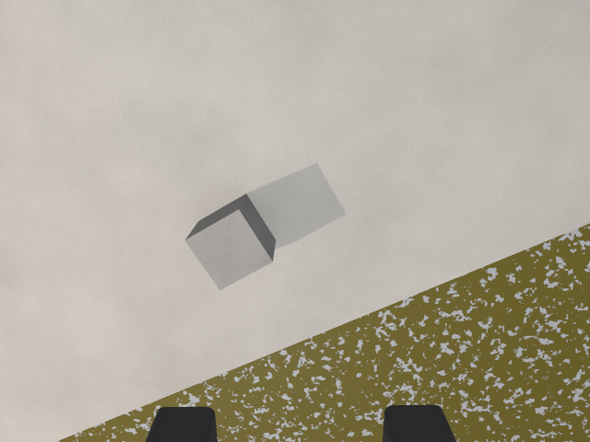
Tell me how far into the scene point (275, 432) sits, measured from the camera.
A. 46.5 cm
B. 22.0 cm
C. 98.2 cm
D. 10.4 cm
B
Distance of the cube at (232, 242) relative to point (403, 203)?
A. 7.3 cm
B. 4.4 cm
A
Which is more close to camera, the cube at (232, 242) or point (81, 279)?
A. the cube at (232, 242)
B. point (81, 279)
A
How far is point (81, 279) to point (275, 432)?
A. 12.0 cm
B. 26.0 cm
A
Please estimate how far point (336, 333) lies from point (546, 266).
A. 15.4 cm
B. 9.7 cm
B
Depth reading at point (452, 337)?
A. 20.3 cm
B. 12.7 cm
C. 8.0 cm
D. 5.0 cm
A
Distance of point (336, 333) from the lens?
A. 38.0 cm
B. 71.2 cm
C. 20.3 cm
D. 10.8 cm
C
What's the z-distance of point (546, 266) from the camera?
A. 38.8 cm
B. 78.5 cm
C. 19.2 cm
C
